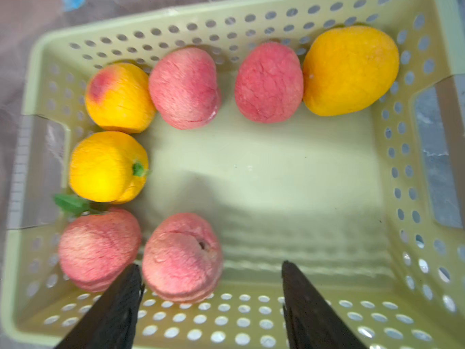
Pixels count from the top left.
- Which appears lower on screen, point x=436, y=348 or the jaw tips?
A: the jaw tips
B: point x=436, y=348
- B: point x=436, y=348
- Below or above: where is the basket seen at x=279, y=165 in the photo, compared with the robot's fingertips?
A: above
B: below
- A: above
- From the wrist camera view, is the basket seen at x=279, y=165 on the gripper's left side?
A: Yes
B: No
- B: No
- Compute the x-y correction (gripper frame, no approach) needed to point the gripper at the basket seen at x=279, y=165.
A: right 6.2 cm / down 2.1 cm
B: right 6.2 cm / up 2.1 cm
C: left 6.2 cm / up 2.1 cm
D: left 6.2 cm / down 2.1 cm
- A: right 6.2 cm / down 2.1 cm
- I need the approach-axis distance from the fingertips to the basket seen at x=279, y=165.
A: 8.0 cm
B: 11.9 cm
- B: 11.9 cm
